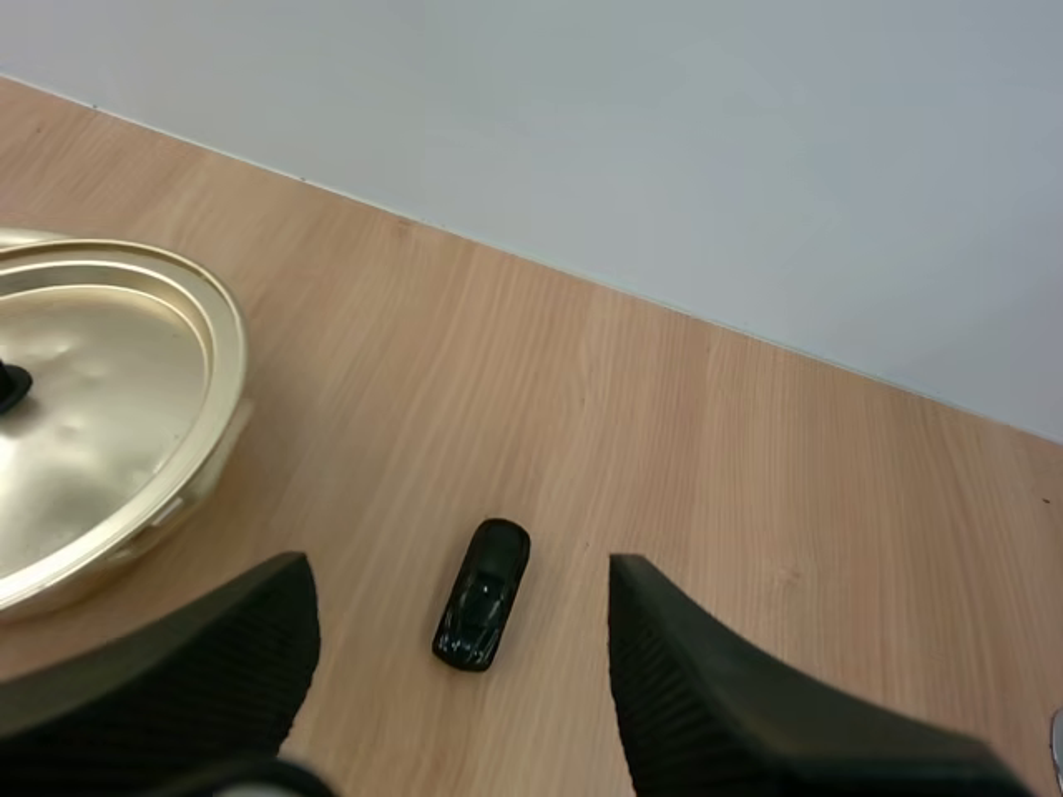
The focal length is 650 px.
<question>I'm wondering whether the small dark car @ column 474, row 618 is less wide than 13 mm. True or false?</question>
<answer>false</answer>
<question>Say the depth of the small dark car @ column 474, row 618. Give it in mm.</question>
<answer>about 275 mm</answer>
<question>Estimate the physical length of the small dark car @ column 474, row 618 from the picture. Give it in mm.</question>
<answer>about 66 mm</answer>
